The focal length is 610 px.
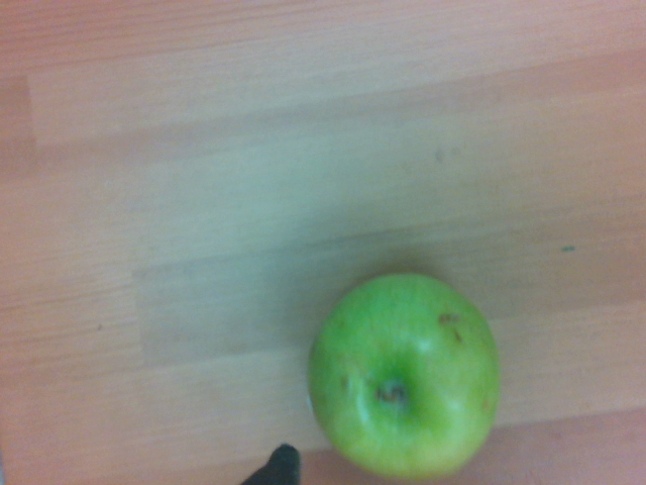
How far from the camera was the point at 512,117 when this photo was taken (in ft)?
0.848

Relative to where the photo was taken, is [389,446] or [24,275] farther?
[24,275]

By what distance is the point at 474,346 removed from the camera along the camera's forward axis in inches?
8.15

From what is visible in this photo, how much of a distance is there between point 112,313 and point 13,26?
129mm

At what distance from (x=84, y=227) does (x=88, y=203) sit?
10mm

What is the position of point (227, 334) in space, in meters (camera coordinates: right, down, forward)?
(-0.041, 0.042, 0.261)

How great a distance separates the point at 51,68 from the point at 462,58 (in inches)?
6.84

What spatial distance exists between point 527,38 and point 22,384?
0.259 metres

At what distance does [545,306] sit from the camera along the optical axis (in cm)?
25.8

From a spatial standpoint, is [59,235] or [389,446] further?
[59,235]

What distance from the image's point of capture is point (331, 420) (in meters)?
0.213

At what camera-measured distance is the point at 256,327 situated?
0.856 ft

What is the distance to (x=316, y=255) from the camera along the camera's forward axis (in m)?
0.260

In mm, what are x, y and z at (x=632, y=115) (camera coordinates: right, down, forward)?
(128, -50, 257)

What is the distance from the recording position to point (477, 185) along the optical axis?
0.258m

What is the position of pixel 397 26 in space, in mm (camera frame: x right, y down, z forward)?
(31, -88, 259)

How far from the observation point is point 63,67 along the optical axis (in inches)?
10.31

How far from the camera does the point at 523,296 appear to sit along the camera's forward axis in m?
0.259

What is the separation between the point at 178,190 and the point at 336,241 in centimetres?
7.1

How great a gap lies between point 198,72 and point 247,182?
0.167ft
